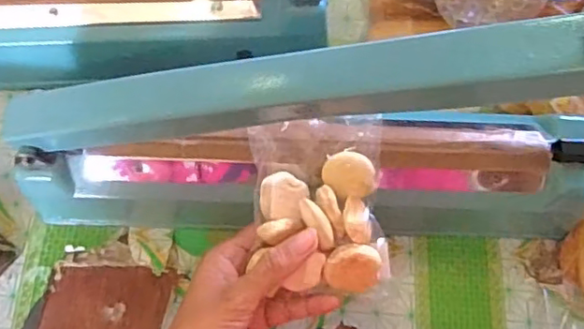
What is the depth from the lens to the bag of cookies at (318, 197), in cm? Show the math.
Edges: (340, 118), (340, 297)
True size across the view ~ 11.2 cm
Apparent size = 297 - 118 = 179 px
Focal length ~ 580 px
Distance from the camera = focal length * true size / apparent size = 580 * 11.2 / 179 = 36.3 cm
